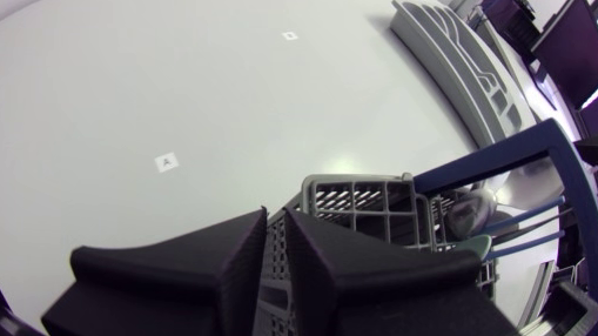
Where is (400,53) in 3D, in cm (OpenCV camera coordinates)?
(18.0, -19.4, 40.9)

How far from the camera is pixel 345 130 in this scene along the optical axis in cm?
29.5

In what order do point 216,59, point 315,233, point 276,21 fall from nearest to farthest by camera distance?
point 315,233, point 216,59, point 276,21

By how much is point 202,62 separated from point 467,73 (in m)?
0.455

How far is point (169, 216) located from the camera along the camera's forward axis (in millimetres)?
198

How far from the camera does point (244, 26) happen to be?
30.7 centimetres

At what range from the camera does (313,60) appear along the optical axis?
0.322m

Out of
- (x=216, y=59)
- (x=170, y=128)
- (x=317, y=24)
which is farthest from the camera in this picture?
(x=317, y=24)

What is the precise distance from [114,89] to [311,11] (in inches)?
12.35

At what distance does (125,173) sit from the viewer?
19.5 cm

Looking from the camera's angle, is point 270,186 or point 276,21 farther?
point 276,21

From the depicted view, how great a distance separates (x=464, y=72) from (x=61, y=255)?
62.9cm

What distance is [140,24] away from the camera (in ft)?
0.832

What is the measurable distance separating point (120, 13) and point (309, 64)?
0.267 metres

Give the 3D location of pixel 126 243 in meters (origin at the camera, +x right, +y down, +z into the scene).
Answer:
(-0.136, 0.065, 0.176)

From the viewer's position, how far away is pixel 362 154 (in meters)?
0.290

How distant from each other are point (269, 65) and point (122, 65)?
171mm

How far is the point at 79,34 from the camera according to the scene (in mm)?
217

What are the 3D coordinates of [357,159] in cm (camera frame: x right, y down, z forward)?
(6.4, -0.9, 28.5)

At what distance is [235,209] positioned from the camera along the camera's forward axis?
8.69 inches

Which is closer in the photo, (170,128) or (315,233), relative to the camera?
(315,233)

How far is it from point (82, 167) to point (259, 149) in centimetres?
16.9

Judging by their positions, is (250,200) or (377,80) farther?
(377,80)
